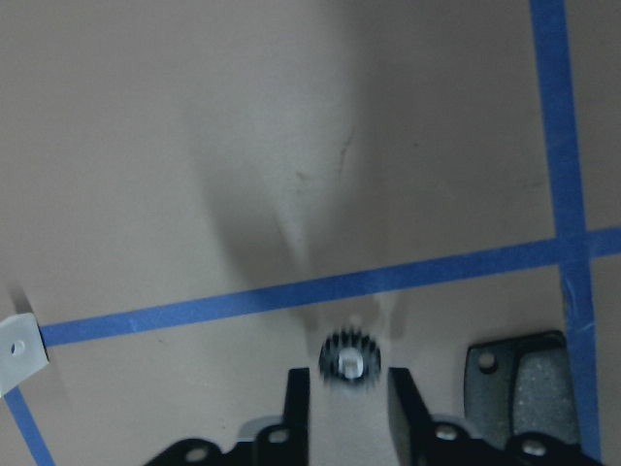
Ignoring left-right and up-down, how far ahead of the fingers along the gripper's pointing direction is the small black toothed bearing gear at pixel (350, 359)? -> 1.3 centimetres.
